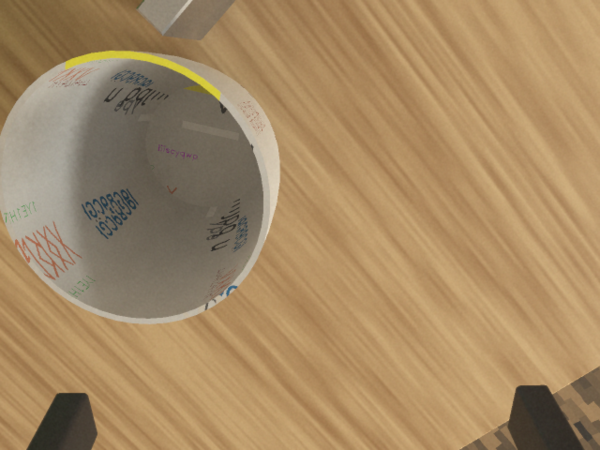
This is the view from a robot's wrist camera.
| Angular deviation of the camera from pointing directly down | 18° |
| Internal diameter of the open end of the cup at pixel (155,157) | 7.9 cm |
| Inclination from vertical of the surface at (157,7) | 90° |
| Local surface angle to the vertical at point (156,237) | 9° |
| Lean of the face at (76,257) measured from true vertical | 2° |
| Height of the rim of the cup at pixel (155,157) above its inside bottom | 9.2 cm |
